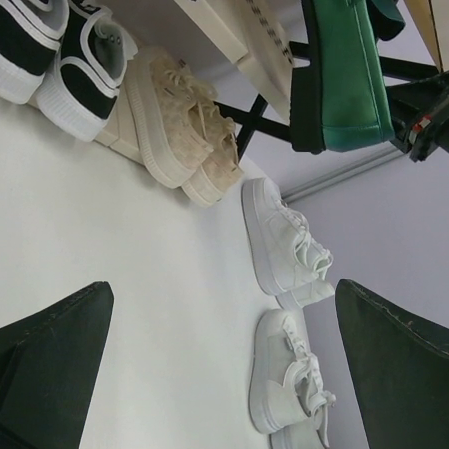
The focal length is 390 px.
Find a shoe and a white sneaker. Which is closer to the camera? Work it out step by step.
Shoe: pixel (5, 40), depth ≈ 33.5 cm
White sneaker: pixel (313, 292), depth ≈ 80.4 cm
Comparison: 33.5 < 80.4
Answer: shoe
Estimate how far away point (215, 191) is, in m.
0.61
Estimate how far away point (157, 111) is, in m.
0.55
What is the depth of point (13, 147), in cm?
41.1
